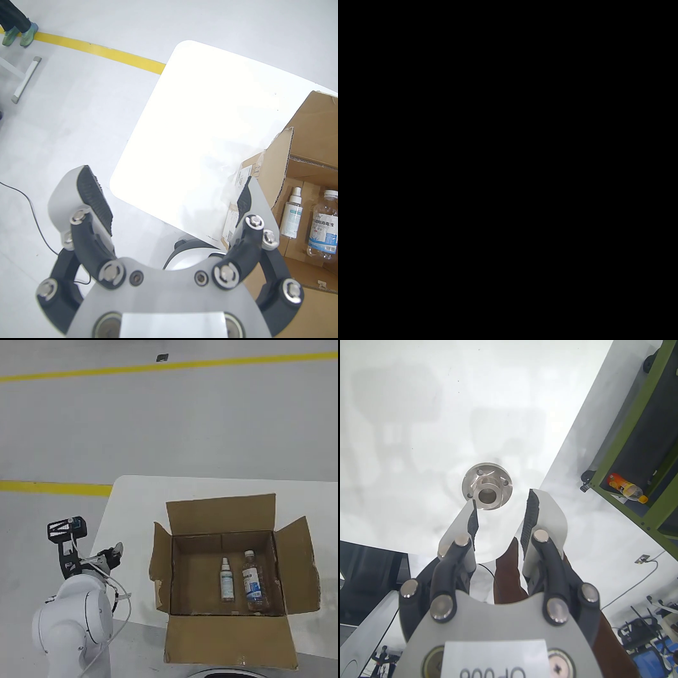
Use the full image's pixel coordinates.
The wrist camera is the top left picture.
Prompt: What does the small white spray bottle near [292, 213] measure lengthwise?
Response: Approximately 0.136m

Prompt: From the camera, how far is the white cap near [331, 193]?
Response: Approximately 0.370m

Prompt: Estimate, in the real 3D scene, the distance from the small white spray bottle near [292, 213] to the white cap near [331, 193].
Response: Approximately 0.112m

